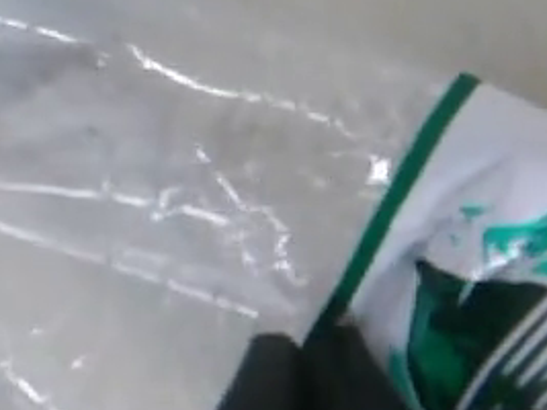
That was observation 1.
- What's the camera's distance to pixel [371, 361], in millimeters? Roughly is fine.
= 108
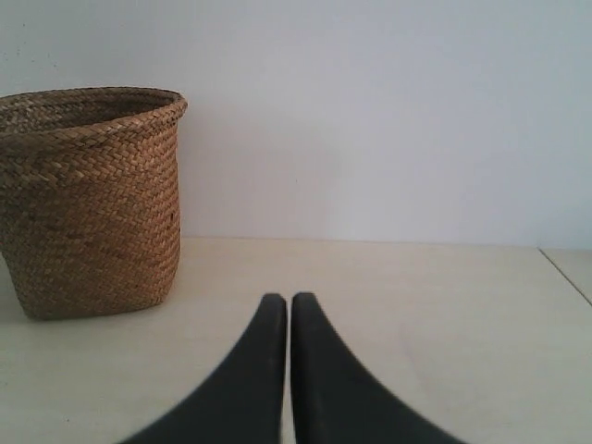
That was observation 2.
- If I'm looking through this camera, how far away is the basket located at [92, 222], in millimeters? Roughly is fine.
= 470
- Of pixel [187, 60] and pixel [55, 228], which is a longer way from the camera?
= pixel [187, 60]
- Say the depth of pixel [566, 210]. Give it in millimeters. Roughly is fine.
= 686
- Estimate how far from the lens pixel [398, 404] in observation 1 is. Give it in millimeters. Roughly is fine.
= 98
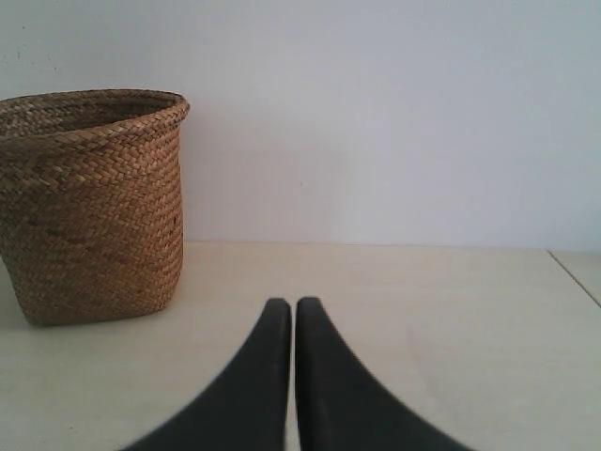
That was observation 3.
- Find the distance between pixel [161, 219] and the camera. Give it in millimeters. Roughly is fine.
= 520
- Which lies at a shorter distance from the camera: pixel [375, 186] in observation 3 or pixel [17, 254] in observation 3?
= pixel [17, 254] in observation 3
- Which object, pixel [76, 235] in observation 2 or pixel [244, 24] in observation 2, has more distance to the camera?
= pixel [244, 24] in observation 2
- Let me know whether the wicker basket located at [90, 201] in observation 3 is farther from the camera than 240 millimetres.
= Yes
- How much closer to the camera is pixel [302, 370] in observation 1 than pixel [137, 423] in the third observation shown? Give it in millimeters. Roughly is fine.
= 306
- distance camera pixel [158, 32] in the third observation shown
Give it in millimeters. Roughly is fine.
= 598
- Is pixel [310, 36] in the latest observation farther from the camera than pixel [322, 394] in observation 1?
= Yes
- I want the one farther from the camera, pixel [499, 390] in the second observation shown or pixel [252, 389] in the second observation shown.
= pixel [499, 390] in the second observation shown
